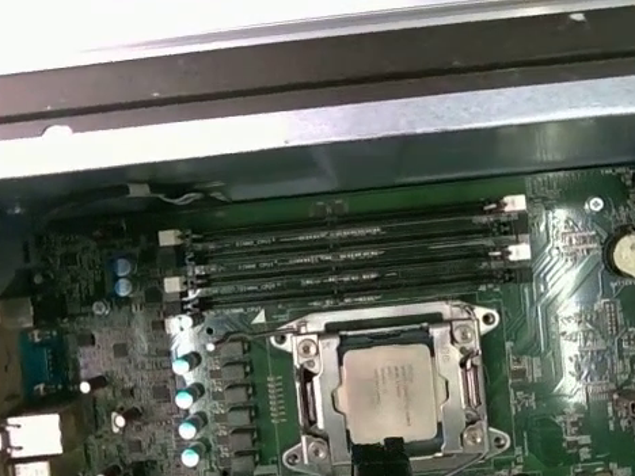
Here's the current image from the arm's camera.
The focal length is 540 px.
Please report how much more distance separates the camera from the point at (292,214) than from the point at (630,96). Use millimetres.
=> 154
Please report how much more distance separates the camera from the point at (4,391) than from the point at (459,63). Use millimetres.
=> 138
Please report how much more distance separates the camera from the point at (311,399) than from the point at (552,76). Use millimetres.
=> 146
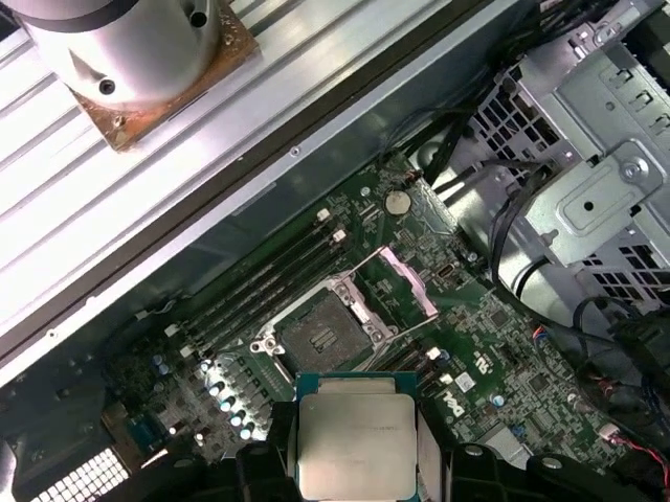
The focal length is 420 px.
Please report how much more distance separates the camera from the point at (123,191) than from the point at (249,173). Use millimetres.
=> 175
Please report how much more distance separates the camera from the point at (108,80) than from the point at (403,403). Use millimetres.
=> 181
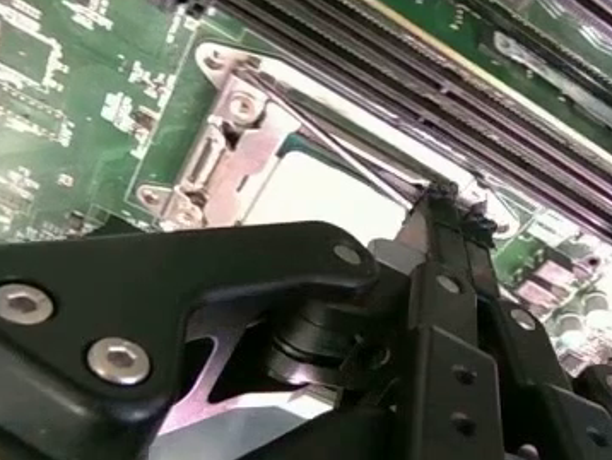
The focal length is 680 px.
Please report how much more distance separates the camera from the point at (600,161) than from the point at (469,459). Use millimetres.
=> 102
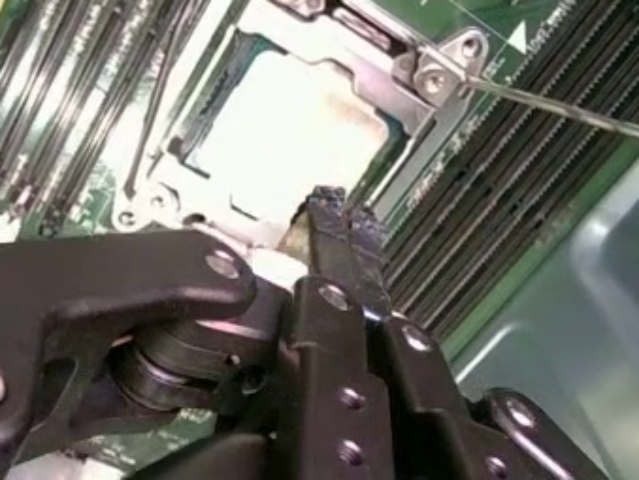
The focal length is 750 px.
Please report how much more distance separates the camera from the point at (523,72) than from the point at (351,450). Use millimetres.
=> 130
